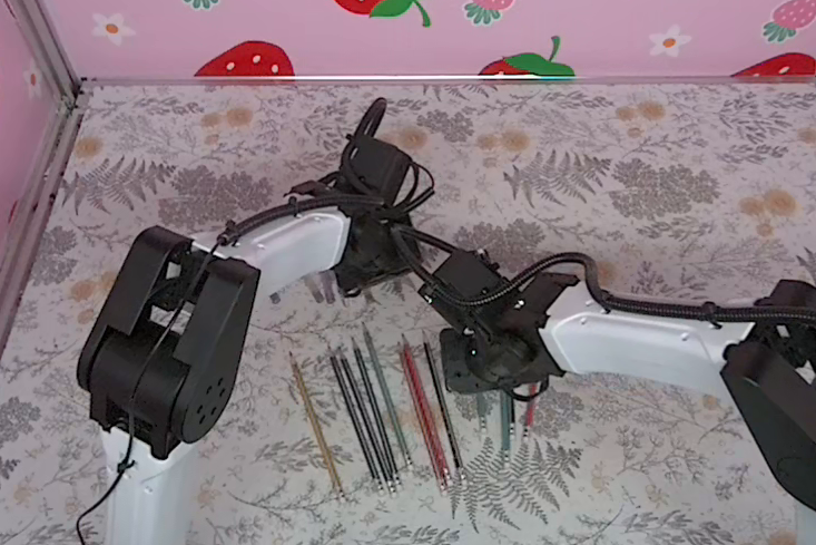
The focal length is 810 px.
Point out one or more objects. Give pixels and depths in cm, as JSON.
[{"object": "yellow pencil", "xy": [301, 379], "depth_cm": 94.1}, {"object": "red pencil", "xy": [435, 447], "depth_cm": 88.7}]
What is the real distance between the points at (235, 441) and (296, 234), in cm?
35.4
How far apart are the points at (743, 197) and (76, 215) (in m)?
0.90
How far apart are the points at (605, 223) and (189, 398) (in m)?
0.69
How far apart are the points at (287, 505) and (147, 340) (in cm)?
37.9
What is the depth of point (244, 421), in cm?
91.1
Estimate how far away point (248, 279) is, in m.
0.55
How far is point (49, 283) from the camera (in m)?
1.02
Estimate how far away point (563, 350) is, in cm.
65.4
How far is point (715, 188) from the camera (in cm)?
111.9
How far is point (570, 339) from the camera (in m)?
0.64
